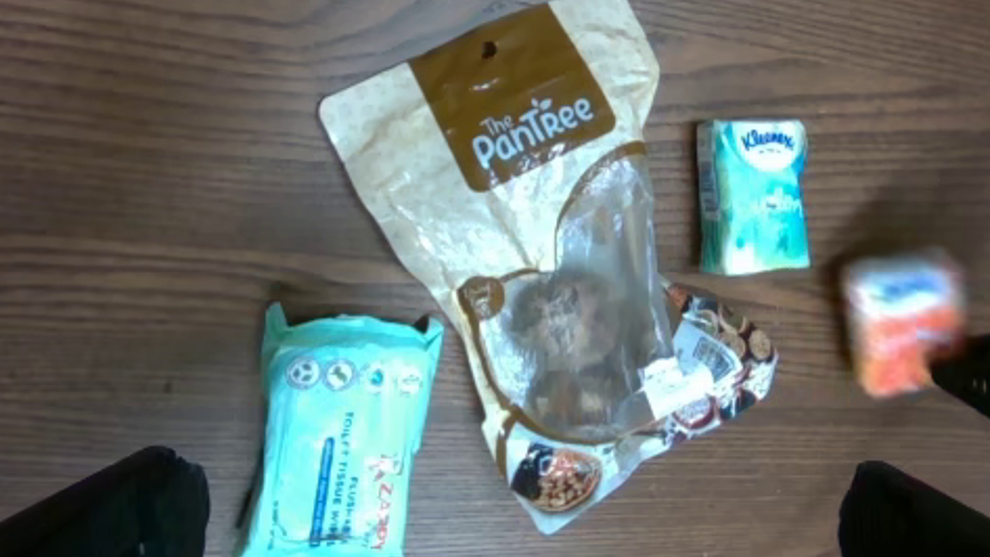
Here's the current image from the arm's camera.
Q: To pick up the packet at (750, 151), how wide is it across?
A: 4.7 cm
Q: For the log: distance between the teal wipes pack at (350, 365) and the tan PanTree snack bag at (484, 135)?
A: 11.4 cm
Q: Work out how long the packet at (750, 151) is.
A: 7.1 cm
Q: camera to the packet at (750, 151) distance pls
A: 32.3 cm
